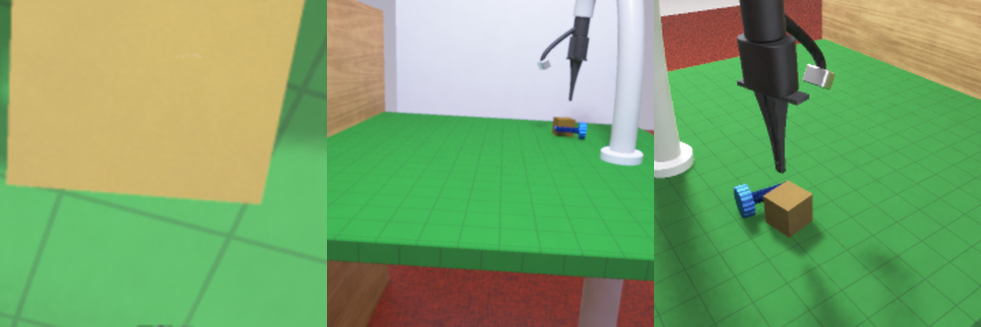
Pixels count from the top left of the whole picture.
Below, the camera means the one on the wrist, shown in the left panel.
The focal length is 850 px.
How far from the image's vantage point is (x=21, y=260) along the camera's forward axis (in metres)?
0.24

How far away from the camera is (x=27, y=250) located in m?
0.23

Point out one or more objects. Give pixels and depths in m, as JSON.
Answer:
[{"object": "cube", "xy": [150, 33], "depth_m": 0.146}]

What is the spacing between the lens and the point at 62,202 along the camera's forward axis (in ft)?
0.74

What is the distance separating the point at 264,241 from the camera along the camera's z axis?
0.773ft

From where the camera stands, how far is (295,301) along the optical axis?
0.25 m

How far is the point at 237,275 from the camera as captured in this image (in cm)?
24.2
